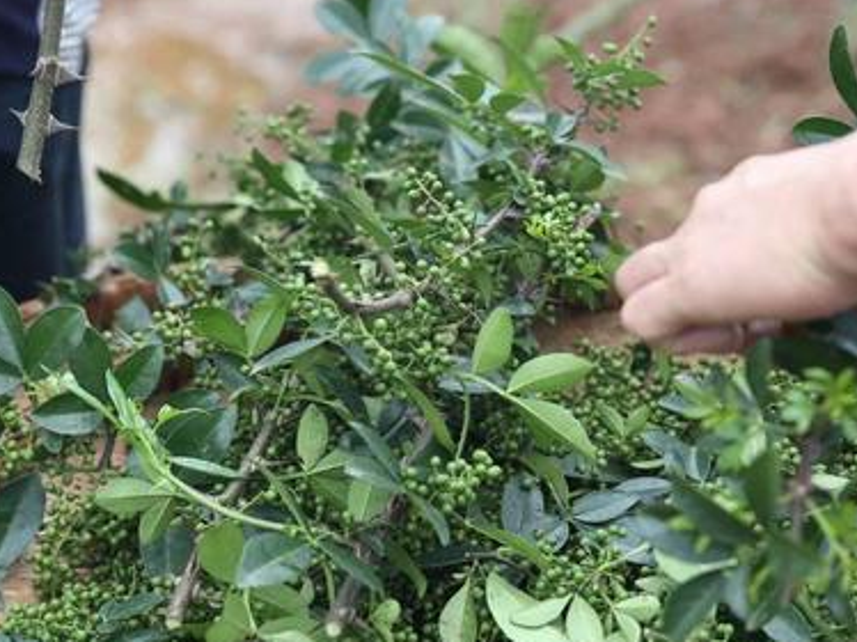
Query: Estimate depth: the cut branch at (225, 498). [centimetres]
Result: 139.4 cm
